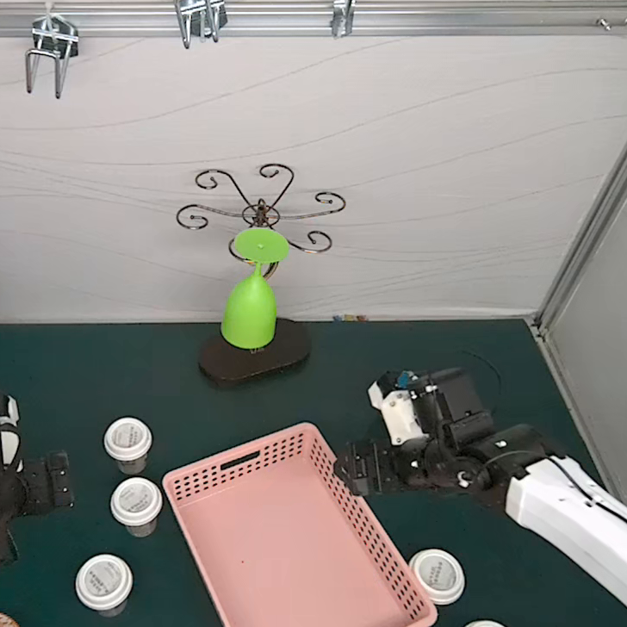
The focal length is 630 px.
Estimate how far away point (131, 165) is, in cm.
101.2
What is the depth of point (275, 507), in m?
0.985
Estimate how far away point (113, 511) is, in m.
0.901
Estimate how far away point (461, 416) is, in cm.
65.0
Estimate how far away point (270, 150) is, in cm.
99.5
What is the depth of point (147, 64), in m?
0.888
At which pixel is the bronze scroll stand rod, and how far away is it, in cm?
(268, 220), 94.0 cm
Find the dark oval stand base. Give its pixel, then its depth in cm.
(220, 362), 117.0 cm
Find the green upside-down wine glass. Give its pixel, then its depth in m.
(249, 309), 0.924 m
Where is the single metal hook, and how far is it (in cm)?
(342, 15), 79.9 cm
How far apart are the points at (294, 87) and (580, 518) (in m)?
0.695
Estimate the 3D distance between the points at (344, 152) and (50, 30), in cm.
46.4
